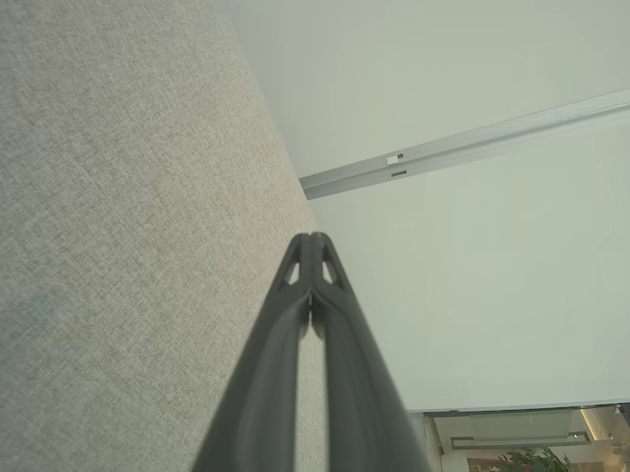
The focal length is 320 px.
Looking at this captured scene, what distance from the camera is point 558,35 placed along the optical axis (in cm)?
50.7

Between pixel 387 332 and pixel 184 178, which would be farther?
pixel 387 332

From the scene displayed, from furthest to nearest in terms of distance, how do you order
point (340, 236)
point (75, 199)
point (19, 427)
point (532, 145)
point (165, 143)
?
1. point (340, 236)
2. point (532, 145)
3. point (165, 143)
4. point (75, 199)
5. point (19, 427)

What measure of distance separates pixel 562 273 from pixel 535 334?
208 millimetres

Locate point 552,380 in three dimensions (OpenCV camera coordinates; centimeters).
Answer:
(68.3, 41.8, 94.5)

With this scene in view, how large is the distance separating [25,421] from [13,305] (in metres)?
0.039

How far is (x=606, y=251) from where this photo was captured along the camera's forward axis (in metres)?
0.692

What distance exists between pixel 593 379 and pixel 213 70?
120.8 cm

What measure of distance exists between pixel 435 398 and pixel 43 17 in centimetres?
123.4

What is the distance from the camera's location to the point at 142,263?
154 millimetres

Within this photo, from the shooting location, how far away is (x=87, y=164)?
5.29 inches

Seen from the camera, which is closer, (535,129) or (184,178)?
(184,178)

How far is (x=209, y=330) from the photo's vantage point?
189 millimetres

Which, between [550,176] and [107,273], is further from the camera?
[550,176]

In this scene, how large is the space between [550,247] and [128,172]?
82.9 cm

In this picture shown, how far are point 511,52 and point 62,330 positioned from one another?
0.689 m

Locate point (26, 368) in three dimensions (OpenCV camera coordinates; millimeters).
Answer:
(-98, 46, 103)

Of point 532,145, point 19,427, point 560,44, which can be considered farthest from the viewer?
point 532,145

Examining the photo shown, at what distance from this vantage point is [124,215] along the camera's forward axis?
0.486 feet

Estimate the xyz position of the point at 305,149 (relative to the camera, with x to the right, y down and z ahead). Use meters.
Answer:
(-0.022, -0.196, 0.727)

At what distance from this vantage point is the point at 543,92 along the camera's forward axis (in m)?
0.560

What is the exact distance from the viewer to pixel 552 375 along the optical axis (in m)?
0.934

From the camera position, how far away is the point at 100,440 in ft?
0.400
